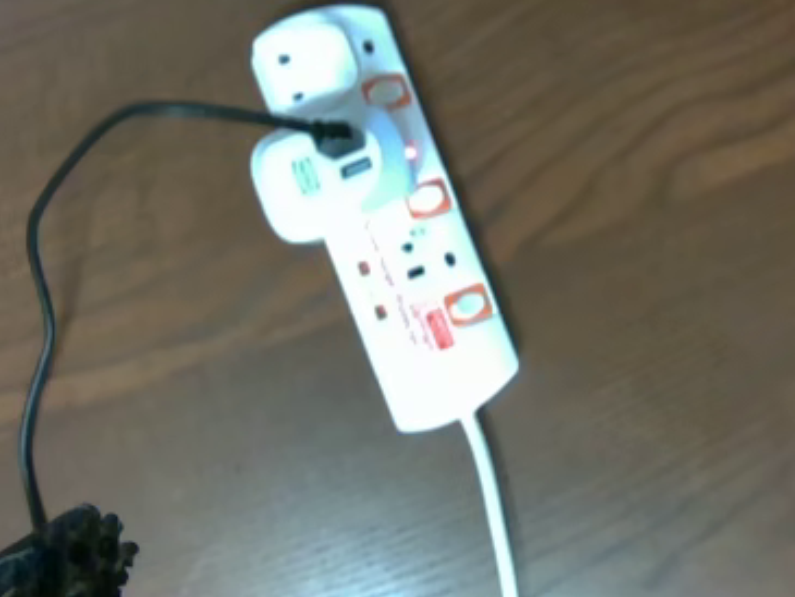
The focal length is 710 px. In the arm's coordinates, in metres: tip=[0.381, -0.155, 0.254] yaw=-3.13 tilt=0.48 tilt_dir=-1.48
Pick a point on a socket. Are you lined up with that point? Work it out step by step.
Socket: pixel (404, 253)
Where the gripper would land: (467, 383)
Error right in the image ~ -0.029 m
Error up in the image ~ 0.060 m
Image right, in the arm's axes = (cos(yaw), sin(yaw)) = (cos(-3.13), sin(-3.13)) = (-1.000, -0.012)
Image up, in the arm's axes = (-sin(yaw), cos(yaw)) = (0.012, -1.000)
Move = error right * image right + error up * image up = -0.029 * (-1.000, -0.012) + 0.060 * (0.012, -1.000) = (0.030, -0.060) m
Target = tip + move = (0.381, -0.155) + (0.030, -0.060) = (0.411, -0.215) m
Length of the move = sqrt(0.030**2 + (-0.060)**2) = 0.067 m
Lined up (within 0.02 m)? 0.067 >= 0.02, so no
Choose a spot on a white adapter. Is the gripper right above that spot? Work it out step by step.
White adapter: pixel (306, 179)
Where the gripper would land: (467, 383)
Error right in the image ~ -0.068 m
Error up in the image ~ 0.089 m
Image right, in the arm's axes = (cos(yaw), sin(yaw)) = (cos(-3.13), sin(-3.13)) = (-1.000, -0.012)
Image up, in the arm's axes = (-sin(yaw), cos(yaw)) = (0.012, -1.000)
Move = error right * image right + error up * image up = -0.068 * (-1.000, -0.012) + 0.089 * (0.012, -1.000) = (0.069, -0.088) m
Target = tip + move = (0.381, -0.155) + (0.069, -0.088) = (0.450, -0.243) m
Length of the move = sqrt(0.069**2 + (-0.088)**2) = 0.112 m
Lined up (within 0.02 m)? 0.112 >= 0.02, so no
